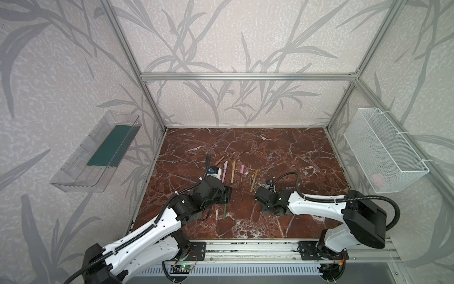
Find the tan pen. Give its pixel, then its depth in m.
(233, 163), 1.038 m
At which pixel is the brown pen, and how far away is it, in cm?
(222, 158), 106.8 cm
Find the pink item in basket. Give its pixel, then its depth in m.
(376, 179), 0.748 m
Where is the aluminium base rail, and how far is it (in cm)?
(283, 252), 76.6 cm
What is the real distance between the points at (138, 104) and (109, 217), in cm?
58.9
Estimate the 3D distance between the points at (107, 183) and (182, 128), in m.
0.683
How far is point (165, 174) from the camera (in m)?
1.001
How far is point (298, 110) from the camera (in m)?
1.185
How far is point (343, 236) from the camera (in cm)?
54.4
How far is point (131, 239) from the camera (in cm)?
44.1
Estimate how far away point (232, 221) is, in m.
0.836
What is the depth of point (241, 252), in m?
0.766
